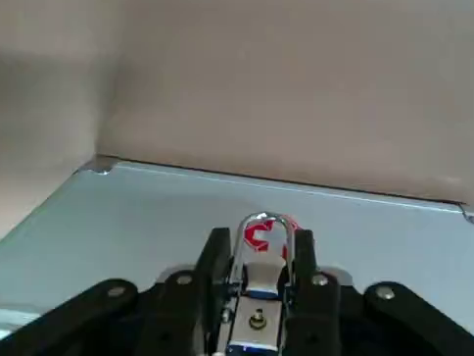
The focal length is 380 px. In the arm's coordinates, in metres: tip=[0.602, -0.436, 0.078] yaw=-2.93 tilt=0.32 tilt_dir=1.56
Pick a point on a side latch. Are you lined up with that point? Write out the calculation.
Side latch: pixel (260, 310)
Going straight down, the gripper lands at: (263, 249)
Error right in the image ≈ 0.002 m
Error up in the image ≈ -0.004 m
Image right, in the arm's axes = (cos(yaw), sin(yaw)) = (cos(-2.93), sin(-2.93)) = (-0.978, -0.210)
Image up, in the arm's axes = (-sin(yaw), cos(yaw)) = (0.210, -0.978)
Move = error right * image right + error up * image up = 0.002 * (-0.978, -0.210) + (-0.004) * (0.210, -0.978) = (-0.003, 0.003) m
New position = tip + move = (0.602, -0.436) + (-0.003, 0.003) = (0.599, -0.433) m
Distance to move = sqrt((-0.003)^2 + 0.003^2) = 0.004 m
Lined up (within 0.02 m)? 0.004 < 0.02, so yes
